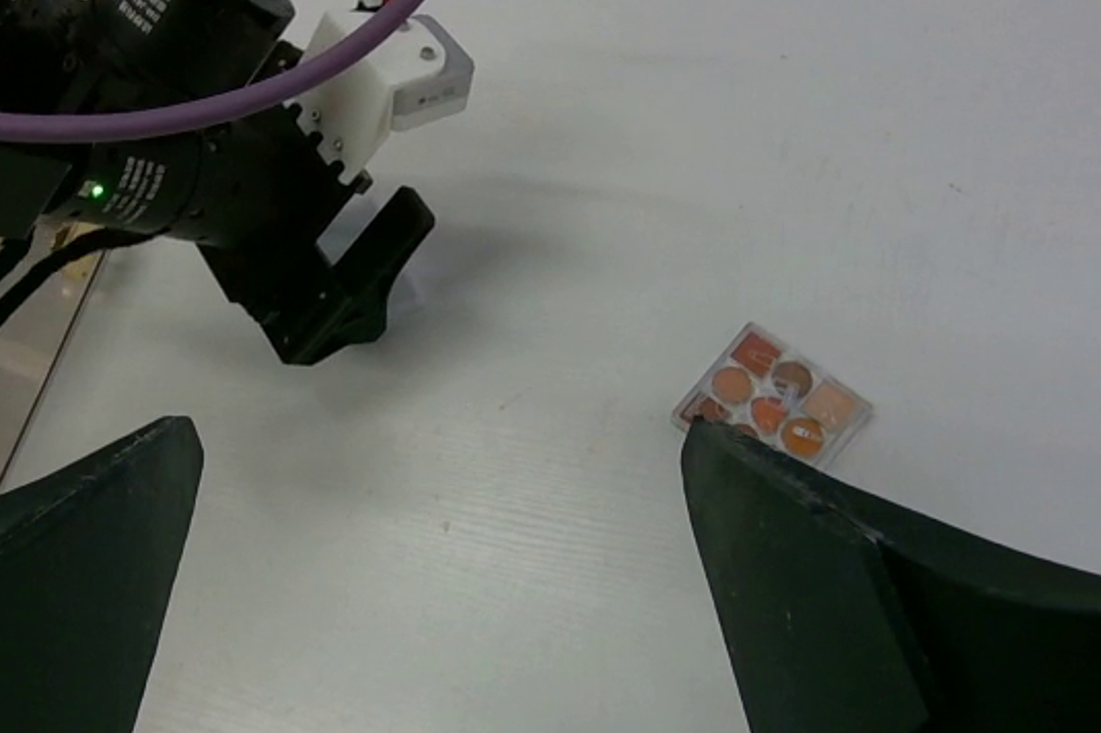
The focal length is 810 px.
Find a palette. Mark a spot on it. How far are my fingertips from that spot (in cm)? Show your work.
Where the fingertips would meet: at (435, 431), depth: about 14.9 cm
Palette: at (764, 392), depth: about 39.9 cm
Ahead = object depth - fingertip depth = 39.9 - 14.9 = 25.0 cm
Right of the fingertips: about 16.2 cm
Down from the fingertips: about 1.6 cm
Distance = sqrt(ahead^2 + right^2 + down^2) = sqrt(25.0^2 + 16.2^2 + 1.6^2) = 29.8 cm
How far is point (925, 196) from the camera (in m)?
0.42
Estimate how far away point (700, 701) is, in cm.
35.8
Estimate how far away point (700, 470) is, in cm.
13.8
